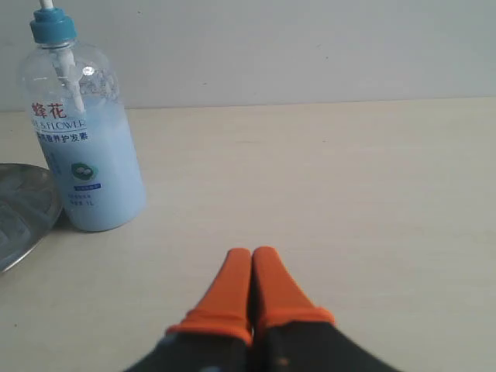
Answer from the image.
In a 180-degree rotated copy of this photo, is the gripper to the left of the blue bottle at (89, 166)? yes
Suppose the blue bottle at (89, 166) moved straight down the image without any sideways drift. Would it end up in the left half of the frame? yes
